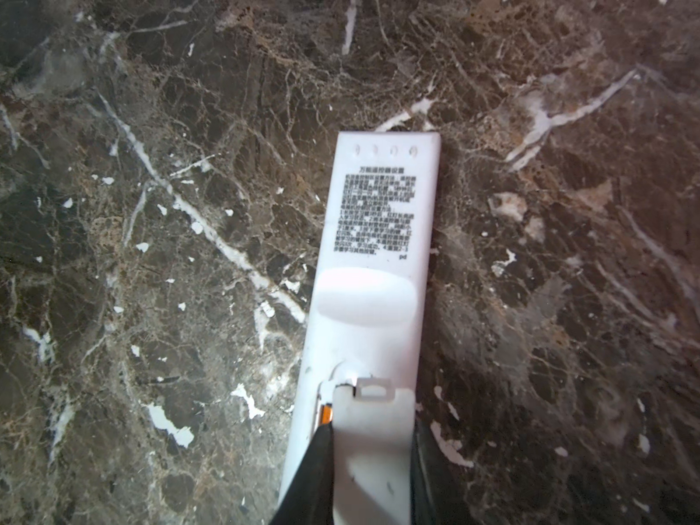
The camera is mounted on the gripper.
Q: Report the depth value at pixel (156, 386).
A: 0.158 metres
Q: Report the depth value at pixel (80, 400).
A: 0.169 metres
Q: Report the depth value at pixel (244, 339).
A: 0.152 metres
Q: Report the depth value at pixel (543, 28).
A: 0.148 metres
Q: Report the depth value at pixel (680, 347).
A: 0.105 metres
Q: Report the depth value at pixel (196, 201).
A: 0.178 metres
